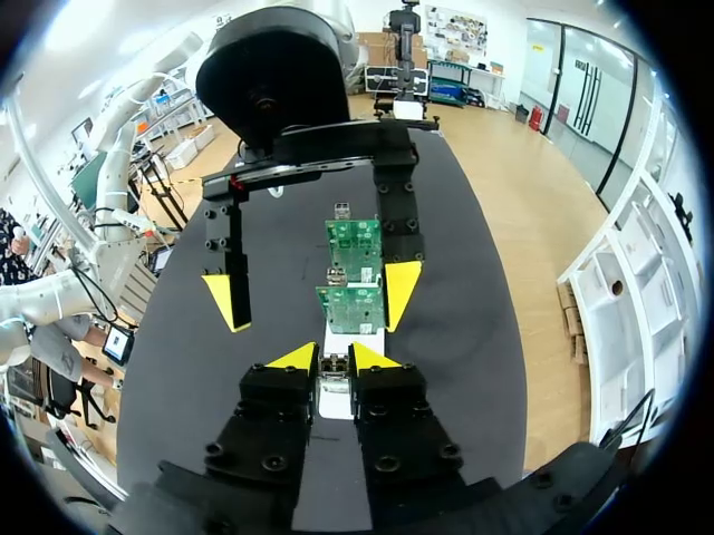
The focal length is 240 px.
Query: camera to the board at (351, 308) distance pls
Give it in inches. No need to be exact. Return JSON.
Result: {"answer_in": 9}
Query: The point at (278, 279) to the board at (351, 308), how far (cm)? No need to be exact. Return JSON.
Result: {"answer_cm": 19}
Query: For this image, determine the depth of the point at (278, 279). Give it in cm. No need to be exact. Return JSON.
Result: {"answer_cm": 38}
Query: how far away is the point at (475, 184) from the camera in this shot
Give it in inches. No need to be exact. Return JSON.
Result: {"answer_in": 63}
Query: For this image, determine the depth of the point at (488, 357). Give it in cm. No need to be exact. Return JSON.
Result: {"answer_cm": 26}
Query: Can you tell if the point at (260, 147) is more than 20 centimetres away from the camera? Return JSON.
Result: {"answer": false}
